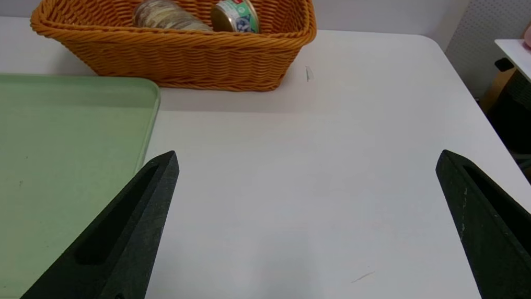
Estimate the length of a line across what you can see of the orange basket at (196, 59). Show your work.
True size ≈ 26.0 cm
Edge pixels: (53, 38), (313, 38)
Size in pixels = 313 - 53 = 260 px
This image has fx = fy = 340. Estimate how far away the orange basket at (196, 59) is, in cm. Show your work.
Distance = focal length · true size / size in pixels = 340 · 26.0 / 260 = 34.0 cm
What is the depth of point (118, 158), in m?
0.34
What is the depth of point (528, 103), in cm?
138.7
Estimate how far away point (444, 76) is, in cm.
48.3
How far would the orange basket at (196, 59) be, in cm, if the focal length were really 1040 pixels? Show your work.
Distance = focal length · true size / size in pixels = 1040 · 26.0 / 260 = 104.0 cm
